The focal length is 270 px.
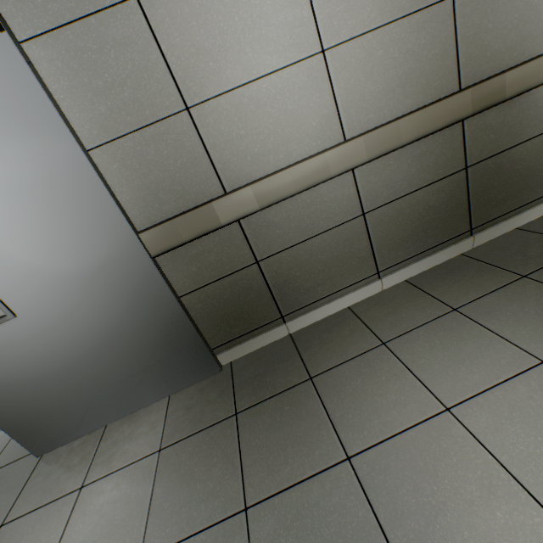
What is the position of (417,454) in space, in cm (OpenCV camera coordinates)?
(60, 76, 113)

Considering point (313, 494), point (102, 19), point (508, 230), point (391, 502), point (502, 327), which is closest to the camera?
point (391, 502)

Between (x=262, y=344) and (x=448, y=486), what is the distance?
1.33m

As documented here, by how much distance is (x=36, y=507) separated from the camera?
63.1 inches

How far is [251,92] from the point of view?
1.50m

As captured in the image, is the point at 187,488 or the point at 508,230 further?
the point at 508,230

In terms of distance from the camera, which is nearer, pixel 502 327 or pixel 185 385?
pixel 502 327

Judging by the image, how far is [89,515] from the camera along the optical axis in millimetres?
1437

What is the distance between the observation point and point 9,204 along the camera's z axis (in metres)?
1.39

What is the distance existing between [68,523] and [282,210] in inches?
83.0

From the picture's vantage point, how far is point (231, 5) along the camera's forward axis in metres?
1.35

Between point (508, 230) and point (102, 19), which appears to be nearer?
point (102, 19)

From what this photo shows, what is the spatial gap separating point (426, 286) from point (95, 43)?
242 centimetres

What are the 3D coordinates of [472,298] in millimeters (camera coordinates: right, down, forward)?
(1281, 171, 1733)

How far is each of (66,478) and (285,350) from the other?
159cm

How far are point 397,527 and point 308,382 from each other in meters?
0.76

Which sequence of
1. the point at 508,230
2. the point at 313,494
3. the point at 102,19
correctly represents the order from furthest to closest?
1. the point at 508,230
2. the point at 102,19
3. the point at 313,494

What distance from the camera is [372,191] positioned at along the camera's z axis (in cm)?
185

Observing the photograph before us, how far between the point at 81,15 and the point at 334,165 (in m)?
1.45

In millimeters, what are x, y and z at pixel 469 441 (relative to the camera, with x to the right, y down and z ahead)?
(801, 688, 1098)

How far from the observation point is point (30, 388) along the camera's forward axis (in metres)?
1.76

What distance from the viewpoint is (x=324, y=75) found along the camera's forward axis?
1546 millimetres

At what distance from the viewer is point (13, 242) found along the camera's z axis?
4.76 ft
